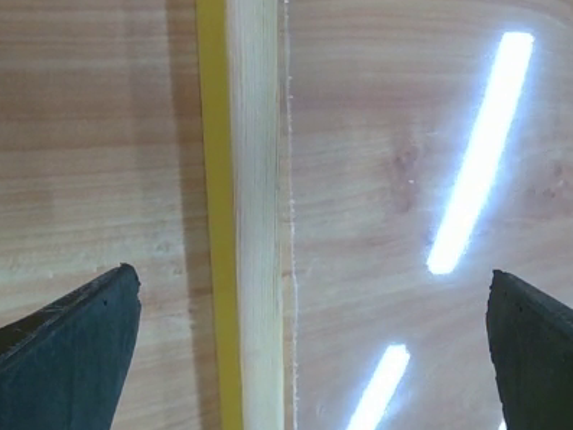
**How do point column 110, row 296 and point column 51, row 231 compare, which is closer to the camera?**
That's point column 110, row 296.

**What's the as-the-crow-flies distance from point column 159, row 309 to point column 110, row 296? Use centimeters. A rough figure will do.**
Roughly 7 cm in a straight line.

**Please report the distance between the lens and point column 71, row 81. Use centimeters. A rough figure will do.**
Around 16 cm.

